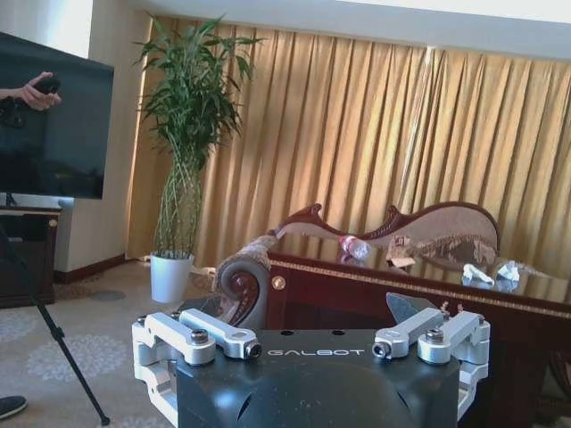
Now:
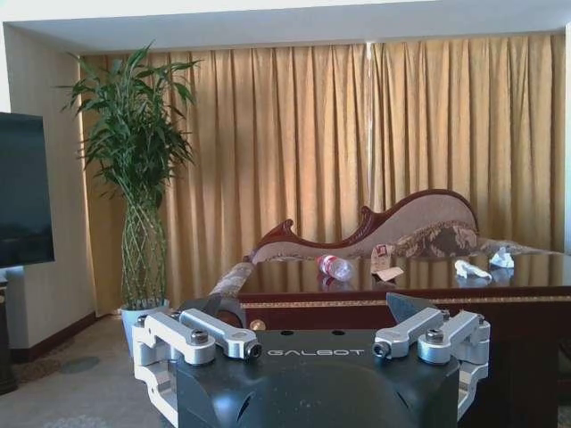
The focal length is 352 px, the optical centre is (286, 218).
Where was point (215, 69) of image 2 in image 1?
[276, 48]
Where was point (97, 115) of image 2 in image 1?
[162, 74]
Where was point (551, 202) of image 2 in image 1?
out of view
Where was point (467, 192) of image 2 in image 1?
[496, 211]
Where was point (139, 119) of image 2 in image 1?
[199, 84]
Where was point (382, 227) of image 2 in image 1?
[405, 228]
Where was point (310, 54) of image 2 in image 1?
[370, 50]
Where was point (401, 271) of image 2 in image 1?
[413, 261]
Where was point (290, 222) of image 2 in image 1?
[318, 206]
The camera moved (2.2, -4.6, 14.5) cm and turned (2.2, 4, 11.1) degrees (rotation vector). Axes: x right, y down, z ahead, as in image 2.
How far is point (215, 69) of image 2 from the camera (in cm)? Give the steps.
Match in image 1: (276, 48)
Lens distortion: small
Corrected for the turn = (276, 48) rotated by (-2.2, -4, -11.1) degrees = (221, 70)
Shift in x = 221 − 215 = 6 px, too small to triangulate
Depth by eye ≈ 303.9 cm
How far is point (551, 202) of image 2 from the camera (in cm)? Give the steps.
Match in image 1: out of view, so can't triangulate
Depth by eye ≈ 301.1 cm
